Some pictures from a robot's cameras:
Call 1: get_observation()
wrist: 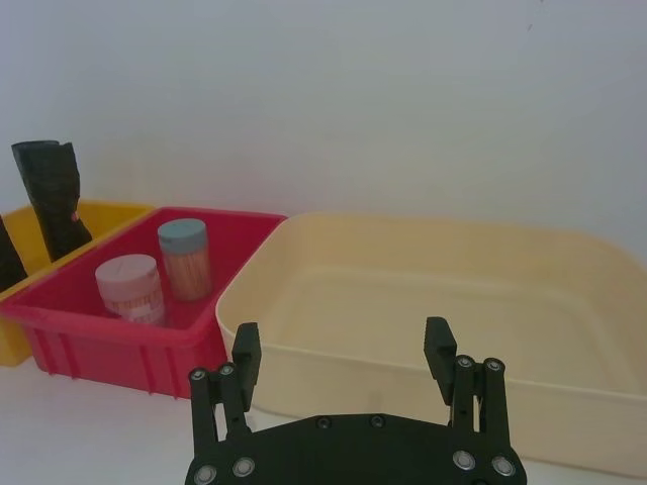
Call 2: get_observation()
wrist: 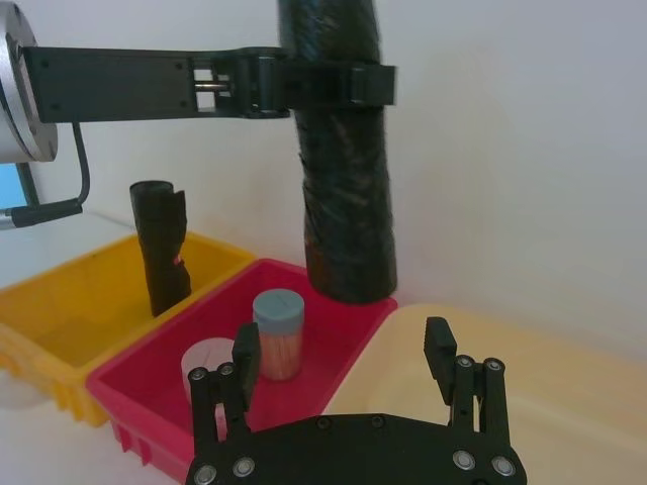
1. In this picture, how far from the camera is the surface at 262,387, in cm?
39.8 centimeters
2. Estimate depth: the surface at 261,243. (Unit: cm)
56.3 centimeters
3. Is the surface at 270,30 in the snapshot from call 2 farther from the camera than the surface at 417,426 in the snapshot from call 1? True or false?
True
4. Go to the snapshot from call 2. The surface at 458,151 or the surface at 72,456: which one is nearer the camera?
The surface at 72,456
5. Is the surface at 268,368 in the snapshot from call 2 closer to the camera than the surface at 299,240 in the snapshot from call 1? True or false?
True
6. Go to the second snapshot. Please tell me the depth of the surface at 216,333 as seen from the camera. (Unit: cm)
44.2 centimeters
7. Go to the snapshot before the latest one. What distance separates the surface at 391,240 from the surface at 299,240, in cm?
10.7 centimeters
